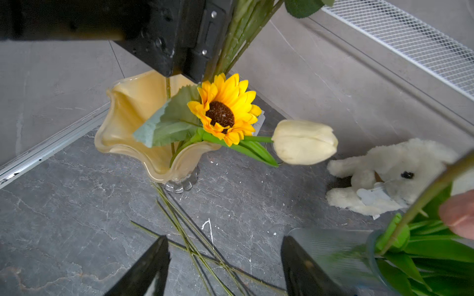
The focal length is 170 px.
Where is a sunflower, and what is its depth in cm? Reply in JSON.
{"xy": [226, 112], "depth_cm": 16.3}
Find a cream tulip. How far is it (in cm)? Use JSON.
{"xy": [305, 141], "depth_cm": 12.0}
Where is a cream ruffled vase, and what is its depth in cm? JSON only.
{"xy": [137, 94], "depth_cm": 20.5}
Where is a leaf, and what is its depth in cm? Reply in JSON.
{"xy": [173, 123], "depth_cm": 16.2}
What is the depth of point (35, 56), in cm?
31.5
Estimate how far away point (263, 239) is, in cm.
37.0
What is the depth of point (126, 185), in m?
0.365
